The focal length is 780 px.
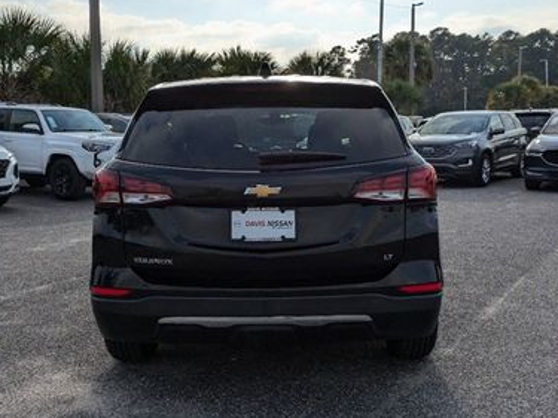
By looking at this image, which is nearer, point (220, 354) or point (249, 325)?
point (249, 325)

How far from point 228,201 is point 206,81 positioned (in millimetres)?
795

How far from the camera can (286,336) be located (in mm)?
3688

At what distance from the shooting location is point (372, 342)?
5000 mm

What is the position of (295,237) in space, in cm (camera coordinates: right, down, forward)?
(8, 14, 373)

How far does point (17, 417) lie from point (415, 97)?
1578 inches

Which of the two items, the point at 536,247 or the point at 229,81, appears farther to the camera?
the point at 536,247

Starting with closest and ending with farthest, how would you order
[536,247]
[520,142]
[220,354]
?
[220,354] < [536,247] < [520,142]

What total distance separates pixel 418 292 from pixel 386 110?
3.26ft

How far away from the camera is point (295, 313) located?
12.1ft

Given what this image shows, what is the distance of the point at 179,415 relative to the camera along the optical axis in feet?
12.5

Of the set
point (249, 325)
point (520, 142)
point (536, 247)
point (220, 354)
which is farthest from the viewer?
point (520, 142)

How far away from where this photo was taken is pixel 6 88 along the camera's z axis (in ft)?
68.8

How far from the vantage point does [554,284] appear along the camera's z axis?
6.69 meters

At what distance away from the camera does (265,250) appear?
12.3 ft

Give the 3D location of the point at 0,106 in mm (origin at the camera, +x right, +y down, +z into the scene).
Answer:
(-5413, -1997, 14996)

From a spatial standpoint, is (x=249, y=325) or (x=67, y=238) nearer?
(x=249, y=325)

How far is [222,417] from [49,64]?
19292 millimetres

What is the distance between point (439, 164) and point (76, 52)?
11.3 metres

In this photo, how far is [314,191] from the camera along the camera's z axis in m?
3.74

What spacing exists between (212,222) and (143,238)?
37 cm

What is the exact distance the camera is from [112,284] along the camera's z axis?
12.7 ft

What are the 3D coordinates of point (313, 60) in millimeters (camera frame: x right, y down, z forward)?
(1318, -5744, 29928)
